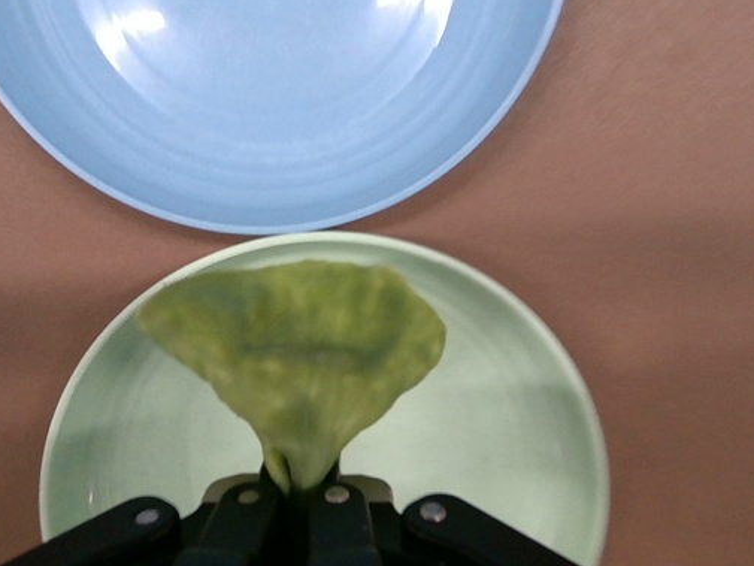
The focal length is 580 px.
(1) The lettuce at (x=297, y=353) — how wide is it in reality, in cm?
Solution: About 5.5 cm
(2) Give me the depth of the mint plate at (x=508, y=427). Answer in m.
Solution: About 0.215 m
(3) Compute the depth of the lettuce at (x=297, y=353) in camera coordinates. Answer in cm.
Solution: About 14.7 cm
